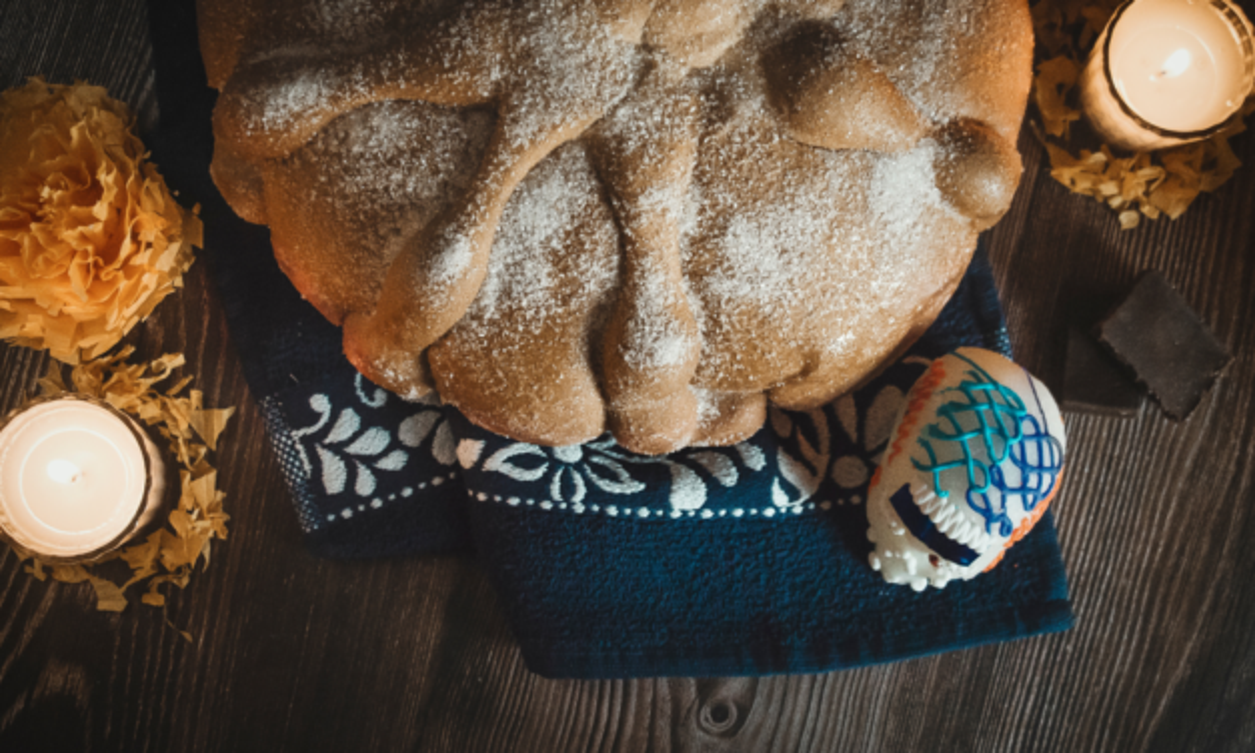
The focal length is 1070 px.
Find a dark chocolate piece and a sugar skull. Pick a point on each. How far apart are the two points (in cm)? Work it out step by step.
Dark chocolate piece: at (1163, 345), depth ≈ 28.6 cm
Sugar skull: at (963, 469), depth ≈ 25.4 cm
Gap in the image plane ≈ 7.0 cm
Depth gap = 28.6 - 25.4 = 3.2 cm
Distance = sqrt(gap in the image plane^2 + depth gap^2) = sqrt(7.0^2 + 3.2^2) = 7.7 cm
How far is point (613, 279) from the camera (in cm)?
22.2
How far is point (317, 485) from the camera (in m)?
0.297
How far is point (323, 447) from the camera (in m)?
0.295
